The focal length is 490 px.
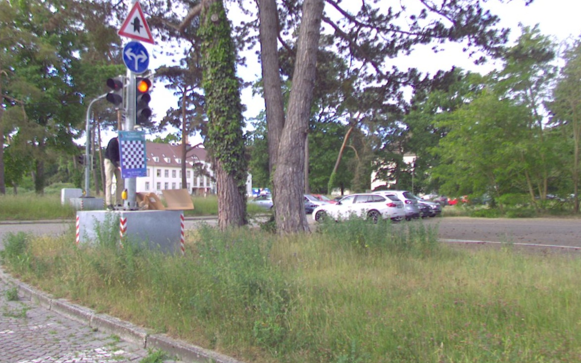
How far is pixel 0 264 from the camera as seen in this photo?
885 cm

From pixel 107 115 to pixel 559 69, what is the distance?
59.4 m

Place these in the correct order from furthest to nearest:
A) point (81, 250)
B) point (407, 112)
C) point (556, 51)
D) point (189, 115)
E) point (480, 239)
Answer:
point (189, 115), point (407, 112), point (480, 239), point (556, 51), point (81, 250)

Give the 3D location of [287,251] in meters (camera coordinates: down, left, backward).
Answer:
(1.22, 0.08, -8.90)

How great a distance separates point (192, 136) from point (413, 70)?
26.2 m

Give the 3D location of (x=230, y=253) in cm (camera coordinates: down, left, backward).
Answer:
(113, 97, -789)

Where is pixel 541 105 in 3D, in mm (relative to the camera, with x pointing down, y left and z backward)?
(-3774, -12677, -27021)

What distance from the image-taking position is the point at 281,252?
898 centimetres

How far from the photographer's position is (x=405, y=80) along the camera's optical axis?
15.7m

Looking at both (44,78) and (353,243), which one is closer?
(353,243)

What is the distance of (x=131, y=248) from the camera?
6758mm

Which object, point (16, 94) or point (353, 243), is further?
point (16, 94)

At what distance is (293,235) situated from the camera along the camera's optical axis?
34.9 ft

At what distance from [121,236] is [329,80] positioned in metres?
9.93

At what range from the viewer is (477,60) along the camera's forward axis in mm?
14190

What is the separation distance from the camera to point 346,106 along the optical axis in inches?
625

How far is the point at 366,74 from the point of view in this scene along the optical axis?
49.6ft

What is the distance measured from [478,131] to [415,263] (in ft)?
82.2

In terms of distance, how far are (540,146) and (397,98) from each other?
44.6ft

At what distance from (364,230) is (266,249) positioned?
1.96 metres

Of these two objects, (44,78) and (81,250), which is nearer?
(81,250)

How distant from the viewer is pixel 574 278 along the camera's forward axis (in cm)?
689

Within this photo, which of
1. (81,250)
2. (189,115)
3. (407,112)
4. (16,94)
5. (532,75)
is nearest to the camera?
(81,250)
